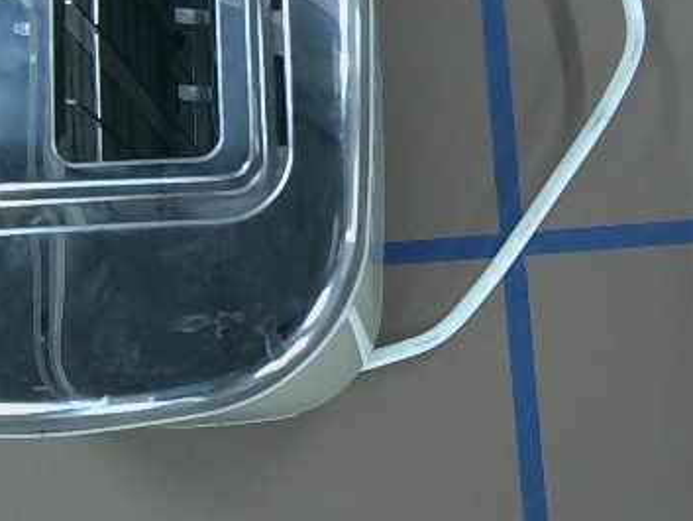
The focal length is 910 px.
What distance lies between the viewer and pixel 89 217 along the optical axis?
20.4 centimetres

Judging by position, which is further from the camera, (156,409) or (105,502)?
(105,502)

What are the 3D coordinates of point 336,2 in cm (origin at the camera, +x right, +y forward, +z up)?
(-0.2, 21.2, 5.8)

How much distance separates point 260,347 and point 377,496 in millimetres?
192

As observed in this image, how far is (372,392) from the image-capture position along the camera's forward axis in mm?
378

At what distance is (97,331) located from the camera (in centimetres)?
20.1

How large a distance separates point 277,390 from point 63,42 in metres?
0.096

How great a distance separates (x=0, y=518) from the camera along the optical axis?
38.1cm

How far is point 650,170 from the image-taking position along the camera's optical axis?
0.386 m

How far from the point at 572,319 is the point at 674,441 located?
0.066 m

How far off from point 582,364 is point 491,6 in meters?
0.160

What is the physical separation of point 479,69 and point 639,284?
0.115 meters

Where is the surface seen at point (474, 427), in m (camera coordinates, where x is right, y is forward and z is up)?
(0.053, 0.373, -0.069)

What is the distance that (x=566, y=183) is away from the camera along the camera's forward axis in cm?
37.0

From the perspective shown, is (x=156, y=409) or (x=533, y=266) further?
(x=533, y=266)

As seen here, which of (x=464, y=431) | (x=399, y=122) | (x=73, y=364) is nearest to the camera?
(x=73, y=364)

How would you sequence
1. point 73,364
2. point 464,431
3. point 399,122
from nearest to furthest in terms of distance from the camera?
1. point 73,364
2. point 464,431
3. point 399,122

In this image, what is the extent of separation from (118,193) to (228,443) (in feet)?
0.643

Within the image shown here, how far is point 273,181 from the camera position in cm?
20.5

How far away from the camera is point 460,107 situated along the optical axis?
39.7 cm

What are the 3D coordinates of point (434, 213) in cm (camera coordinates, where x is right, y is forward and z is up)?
(3.8, 39.0, 2.0)

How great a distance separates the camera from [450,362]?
1.242 ft

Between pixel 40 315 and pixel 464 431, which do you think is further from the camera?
pixel 464 431
